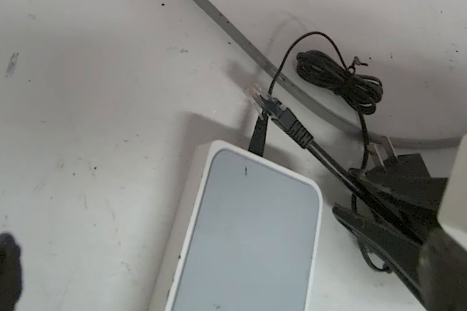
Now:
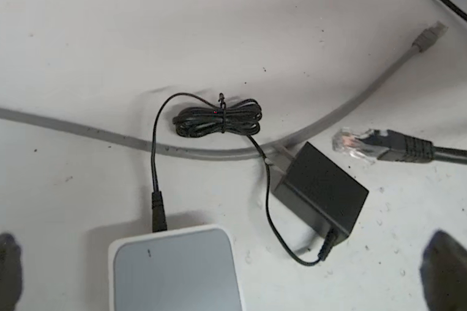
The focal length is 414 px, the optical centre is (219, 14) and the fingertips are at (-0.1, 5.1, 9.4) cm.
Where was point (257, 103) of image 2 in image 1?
[381, 86]
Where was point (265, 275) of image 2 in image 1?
[327, 252]
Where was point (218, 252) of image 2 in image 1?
[306, 206]
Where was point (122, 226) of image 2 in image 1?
[218, 127]
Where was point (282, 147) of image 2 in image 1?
[390, 143]
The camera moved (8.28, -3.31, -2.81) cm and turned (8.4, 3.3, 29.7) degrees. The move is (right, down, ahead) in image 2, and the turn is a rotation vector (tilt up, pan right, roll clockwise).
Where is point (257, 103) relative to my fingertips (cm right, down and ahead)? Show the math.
Match in image 1: (381, 86)
Lens distortion: small
Corrected for the turn = (381, 86) rotated by (-8.4, -3.3, -29.7) degrees = (388, 60)
Shift in x = 388 - 257 = 131 px
Pixels from centre = 388 - 219 = 169 px
Depth = (focal length * move right - pixels from centre * move ahead) / shift = (414 * 8.28 - 169 * (-2.81)) / 131 = (3427.92 - (-474.89)) / 131 = 3902.81 / 131 = 29.8 cm
Right of the camera ≈ 2.8 cm
Down from the camera ≈ 6.0 cm
From the fingertips = (right, down, depth) - fingertips = (2.8, 6.0, 29.8) - (-0.1, 5.1, 9.4) = (2.9, 0.9, 20.4) cm
Between the fingers? no
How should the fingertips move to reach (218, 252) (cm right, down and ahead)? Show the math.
Match in image 1: (306, 206)
Lens distortion: small
Corrected for the turn = (306, 206) rotated by (-8.4, -3.3, -29.7) degrees = (391, 210)
Shift in x = 391 - 218 = 173 px
Pixels from centre = 391 - 219 = 172 px
Depth = (focal length * move right - pixels from centre * move ahead) / shift = (414 * 8.28 - 172 * (-2.81)) / 173 = (3427.92 - (-483.32)) / 173 = 3911.24 / 173 = 22.6 cm
Right of the camera ≈ 0.0 cm
Down from the camera ≈ 12.2 cm
From the fingertips = (right, down, depth) - fingertips = (0.0, 12.2, 22.6) - (-0.1, 5.1, 9.4) = (0.1, 7.1, 13.2) cm
Between the fingers? no
